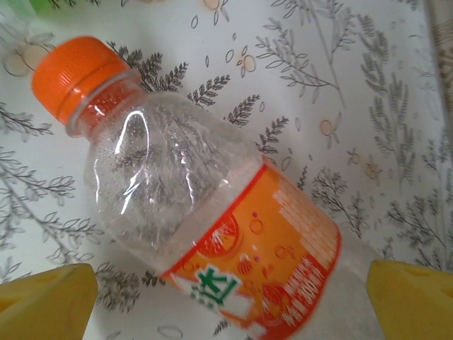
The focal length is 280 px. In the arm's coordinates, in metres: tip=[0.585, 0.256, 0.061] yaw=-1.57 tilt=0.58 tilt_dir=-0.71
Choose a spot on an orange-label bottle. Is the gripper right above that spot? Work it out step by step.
Orange-label bottle: at (258, 269)
Where the gripper would land: (232, 275)
Gap right in the image ≈ 0.002 m
Gap up in the image ≈ 0.007 m
Image right, in the arm's axes = (cos(yaw), sin(yaw)) = (cos(-1.57), sin(-1.57)) = (0.001, -1.000)
Image up, in the arm's axes = (-sin(yaw), cos(yaw)) = (1.000, 0.001)
Move = gap right * image right + gap up * image up = 0.002 * (0.001, -1.000) + 0.007 * (1.000, 0.001) = (0.007, -0.002) m
Goal = tip + move = (0.585, 0.256) + (0.007, -0.002) = (0.592, 0.254) m
Length of the move = sqrt(0.007^2 + (-0.002)^2) = 0.007 m
Lined up (within 0.02 m)? 0.007 < 0.02, so yes
